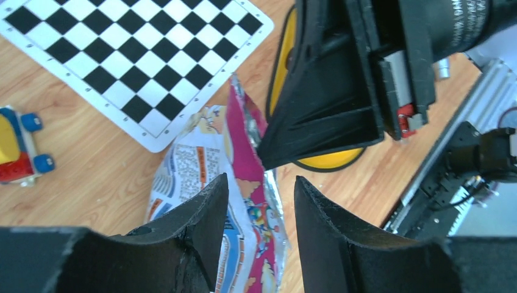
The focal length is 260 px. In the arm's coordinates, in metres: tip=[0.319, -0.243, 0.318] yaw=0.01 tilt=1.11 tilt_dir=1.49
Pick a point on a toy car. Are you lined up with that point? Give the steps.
Toy car: pixel (24, 165)
Spot straight below the gripper: (227, 196)
Gap right in the image: about -0.276 m
Gap up in the image: about 0.034 m
Image right, in the arm's axes = (cos(yaw), sin(yaw)) = (cos(0.01), sin(0.01)) = (1.000, 0.010)
Image up, in the arm's axes = (-sin(yaw), cos(yaw)) = (-0.010, 1.000)
Move = gap right * image right + gap up * image up = -0.276 * (1.000, 0.010) + 0.034 * (-0.010, 1.000) = (-0.276, 0.031) m
Goal = tip + move = (0.319, -0.243) + (-0.276, 0.031) = (0.043, -0.212) m
Length of the move = sqrt((-0.276)^2 + 0.031^2) = 0.278 m
Lined up (within 0.02 m)? 0.278 >= 0.02, so no
